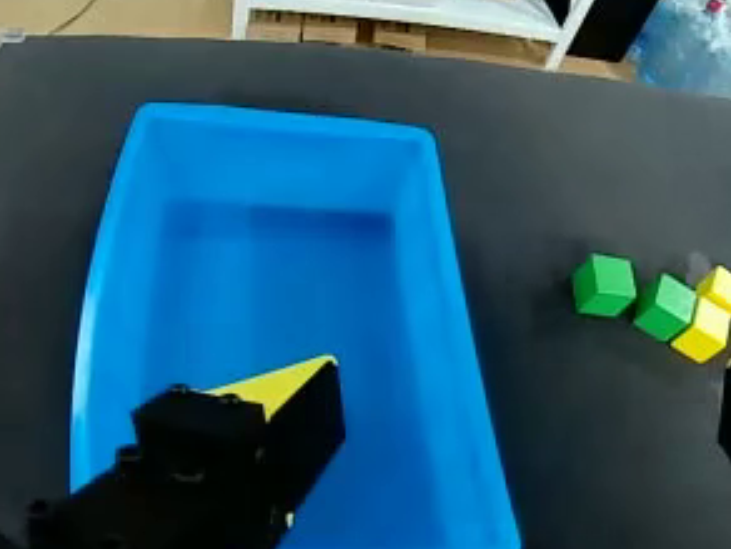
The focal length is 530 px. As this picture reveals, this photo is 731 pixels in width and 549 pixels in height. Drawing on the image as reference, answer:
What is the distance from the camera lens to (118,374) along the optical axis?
22.8 centimetres

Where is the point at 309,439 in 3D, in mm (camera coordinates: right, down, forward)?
(-13, 33, 103)

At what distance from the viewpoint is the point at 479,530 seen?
0.667ft

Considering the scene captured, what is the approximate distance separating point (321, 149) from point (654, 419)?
262 millimetres

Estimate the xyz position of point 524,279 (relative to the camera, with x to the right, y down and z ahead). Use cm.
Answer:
(10.3, 0.4, 33.5)

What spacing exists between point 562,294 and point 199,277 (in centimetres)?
22.9

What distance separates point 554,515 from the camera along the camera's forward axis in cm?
25.5

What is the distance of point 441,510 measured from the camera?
0.244 meters

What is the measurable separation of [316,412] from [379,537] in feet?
0.551

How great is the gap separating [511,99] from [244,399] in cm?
40.7

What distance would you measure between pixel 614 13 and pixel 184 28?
149.3cm

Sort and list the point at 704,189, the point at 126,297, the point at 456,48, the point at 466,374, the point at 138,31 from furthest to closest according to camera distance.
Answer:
the point at 456,48, the point at 138,31, the point at 704,189, the point at 126,297, the point at 466,374

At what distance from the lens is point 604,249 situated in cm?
36.0

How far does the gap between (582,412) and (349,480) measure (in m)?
0.142

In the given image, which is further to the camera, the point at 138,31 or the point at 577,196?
the point at 138,31

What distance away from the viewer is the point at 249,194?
1.041 feet

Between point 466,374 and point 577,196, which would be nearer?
point 466,374

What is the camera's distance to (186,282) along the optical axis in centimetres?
29.3

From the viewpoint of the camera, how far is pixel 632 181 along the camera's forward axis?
40.3cm

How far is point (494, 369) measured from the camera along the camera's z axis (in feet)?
0.979

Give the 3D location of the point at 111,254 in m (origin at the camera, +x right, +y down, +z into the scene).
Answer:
(-0.118, -0.003, 0.223)

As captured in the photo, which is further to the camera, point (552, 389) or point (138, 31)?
point (138, 31)

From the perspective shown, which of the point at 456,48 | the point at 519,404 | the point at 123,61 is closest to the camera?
the point at 519,404
